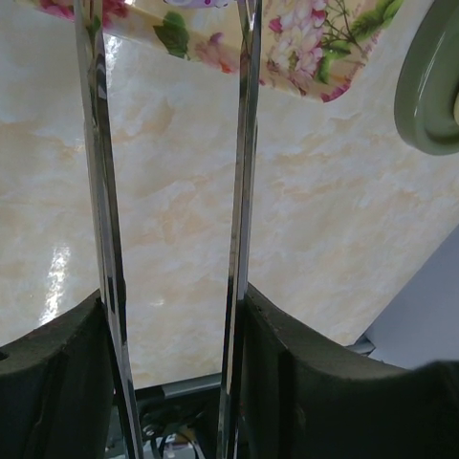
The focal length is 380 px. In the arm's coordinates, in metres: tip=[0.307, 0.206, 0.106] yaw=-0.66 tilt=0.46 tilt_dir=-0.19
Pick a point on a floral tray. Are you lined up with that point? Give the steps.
Floral tray: at (317, 42)
Going straight down, the gripper lands at: (114, 176)
Error right in the image ≈ 0.121 m
Error up in the image ≈ 0.064 m
Image right, in the arm's axes = (cos(yaw), sin(yaw)) = (cos(-0.66), sin(-0.66)) = (0.790, -0.613)
Image up, in the arm's axes = (-sin(yaw), cos(yaw)) = (0.613, 0.790)
Move = error right × image right + error up × image up = 0.121 × (0.790, -0.613) + 0.064 × (0.613, 0.790) = (0.135, -0.024) m
New position = tip + move = (0.307, 0.206) + (0.135, -0.024) = (0.442, 0.182) m
Distance to move = √(0.135² + (-0.024)²) = 0.137 m
Lined up (within 0.02 m)? 0.137 ≥ 0.02, so no
